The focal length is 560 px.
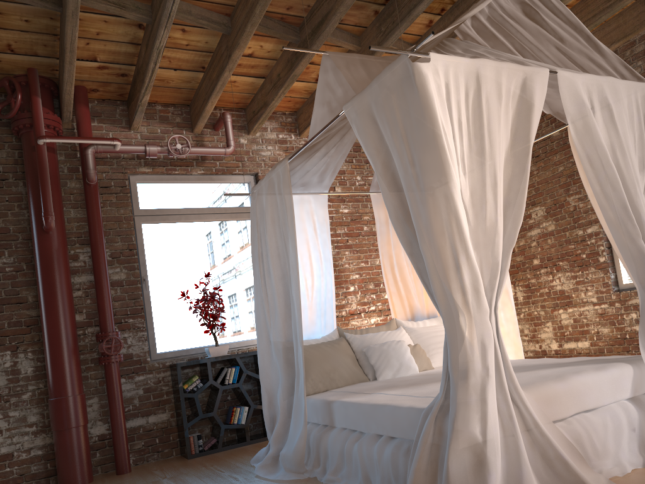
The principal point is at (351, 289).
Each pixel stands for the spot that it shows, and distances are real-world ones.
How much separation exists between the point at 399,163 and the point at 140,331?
133 inches

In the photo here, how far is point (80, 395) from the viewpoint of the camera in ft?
14.9

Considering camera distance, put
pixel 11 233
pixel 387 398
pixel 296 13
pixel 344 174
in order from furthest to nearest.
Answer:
1. pixel 344 174
2. pixel 11 233
3. pixel 296 13
4. pixel 387 398

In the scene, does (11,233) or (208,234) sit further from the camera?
(208,234)

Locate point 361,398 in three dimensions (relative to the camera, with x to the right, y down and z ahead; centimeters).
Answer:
(7, 67, 342)

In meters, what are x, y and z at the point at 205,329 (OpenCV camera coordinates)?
(-1.43, 0.39, 5.46)

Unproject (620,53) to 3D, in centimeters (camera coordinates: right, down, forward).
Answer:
(259, -227, 534)

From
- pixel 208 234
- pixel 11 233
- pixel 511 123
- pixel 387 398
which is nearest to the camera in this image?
pixel 511 123

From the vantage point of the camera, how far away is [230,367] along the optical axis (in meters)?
5.20

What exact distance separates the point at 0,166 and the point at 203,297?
2.02 m

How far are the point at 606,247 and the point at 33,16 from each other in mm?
5381

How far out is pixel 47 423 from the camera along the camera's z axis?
464 cm

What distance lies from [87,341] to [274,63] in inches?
118

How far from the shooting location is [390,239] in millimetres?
4974

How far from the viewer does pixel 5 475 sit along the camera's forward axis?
4462 mm

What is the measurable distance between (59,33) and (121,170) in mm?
1309

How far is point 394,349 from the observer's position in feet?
14.2

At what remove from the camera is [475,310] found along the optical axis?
244 cm

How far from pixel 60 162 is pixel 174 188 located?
3.33ft

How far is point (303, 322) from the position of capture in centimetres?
447

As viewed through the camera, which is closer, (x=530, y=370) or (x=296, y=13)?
(x=530, y=370)

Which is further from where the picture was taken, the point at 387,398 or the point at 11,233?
the point at 11,233

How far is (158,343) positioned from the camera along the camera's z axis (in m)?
5.24
